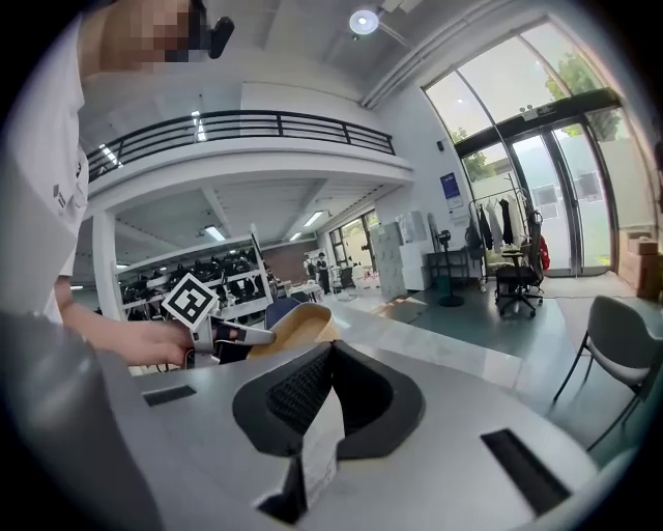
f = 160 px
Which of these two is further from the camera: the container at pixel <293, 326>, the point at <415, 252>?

the point at <415, 252>

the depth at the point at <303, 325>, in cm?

30.0 cm

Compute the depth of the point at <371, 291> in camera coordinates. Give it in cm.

426.2 cm

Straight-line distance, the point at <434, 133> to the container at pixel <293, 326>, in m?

3.818 m

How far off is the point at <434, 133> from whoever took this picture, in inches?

84.8 in

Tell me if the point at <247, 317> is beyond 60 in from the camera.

yes

